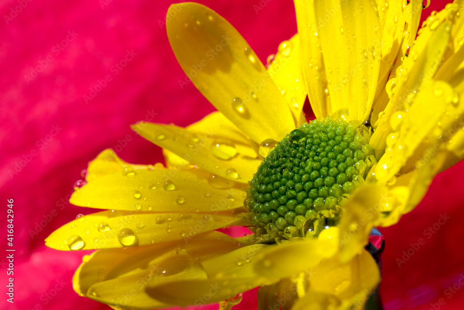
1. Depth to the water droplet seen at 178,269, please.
~50 mm
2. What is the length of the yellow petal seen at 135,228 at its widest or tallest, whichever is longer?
~18 mm
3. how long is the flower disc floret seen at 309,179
~14 mm
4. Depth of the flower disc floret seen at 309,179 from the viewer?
~55 mm
